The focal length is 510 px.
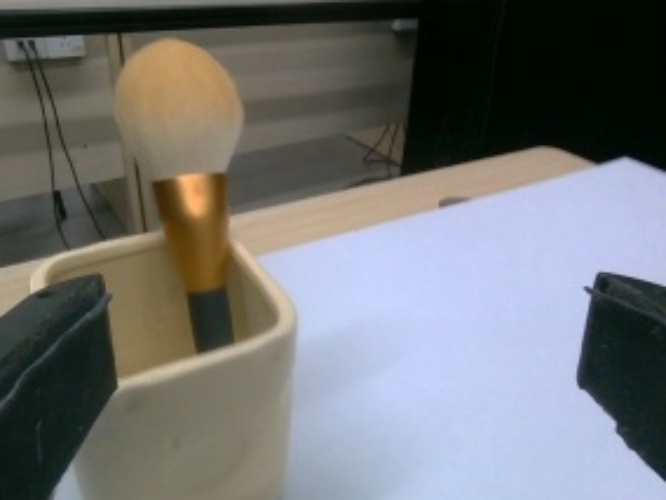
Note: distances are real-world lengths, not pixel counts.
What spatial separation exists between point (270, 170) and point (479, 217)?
1597 millimetres

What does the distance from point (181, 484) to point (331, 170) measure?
199.1 cm

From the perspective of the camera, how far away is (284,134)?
173.7cm

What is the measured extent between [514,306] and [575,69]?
1139 millimetres

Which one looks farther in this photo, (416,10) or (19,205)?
(19,205)

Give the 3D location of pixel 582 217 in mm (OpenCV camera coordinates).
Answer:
(237, -31, 504)

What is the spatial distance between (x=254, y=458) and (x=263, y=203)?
1721 millimetres

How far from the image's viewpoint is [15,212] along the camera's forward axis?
5.429 feet

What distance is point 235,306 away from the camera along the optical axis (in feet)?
0.694

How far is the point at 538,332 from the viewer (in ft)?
1.155

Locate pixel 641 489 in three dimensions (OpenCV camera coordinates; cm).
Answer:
(15.1, 11.7, 25.8)

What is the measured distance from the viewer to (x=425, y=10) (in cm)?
130.4

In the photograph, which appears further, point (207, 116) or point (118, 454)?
point (207, 116)

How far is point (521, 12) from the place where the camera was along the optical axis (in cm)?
137.6

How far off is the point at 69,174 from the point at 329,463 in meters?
1.341

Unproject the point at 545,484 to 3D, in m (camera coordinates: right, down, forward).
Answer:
(0.103, 0.115, 0.254)

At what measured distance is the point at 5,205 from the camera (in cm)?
168.5

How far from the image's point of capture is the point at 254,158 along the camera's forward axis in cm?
201.2

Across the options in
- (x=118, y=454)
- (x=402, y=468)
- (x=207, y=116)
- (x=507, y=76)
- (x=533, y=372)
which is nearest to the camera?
(x=118, y=454)

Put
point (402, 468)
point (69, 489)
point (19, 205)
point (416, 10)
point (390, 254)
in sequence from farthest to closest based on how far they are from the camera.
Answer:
point (19, 205)
point (416, 10)
point (390, 254)
point (402, 468)
point (69, 489)

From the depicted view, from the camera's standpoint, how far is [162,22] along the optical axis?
37.07 inches

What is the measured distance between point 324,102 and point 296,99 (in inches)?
4.71

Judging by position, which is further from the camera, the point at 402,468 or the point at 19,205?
the point at 19,205
